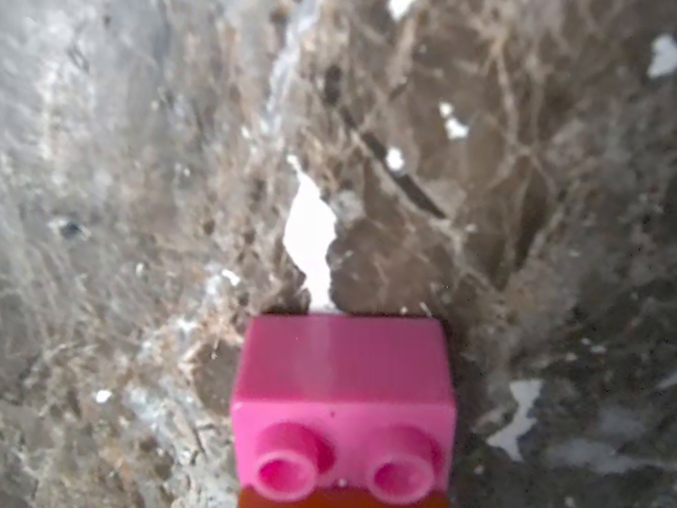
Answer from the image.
Prompt: Ignore everything else; how wide is the pink brick located at (x=341, y=396)?
Response: 3.1 cm

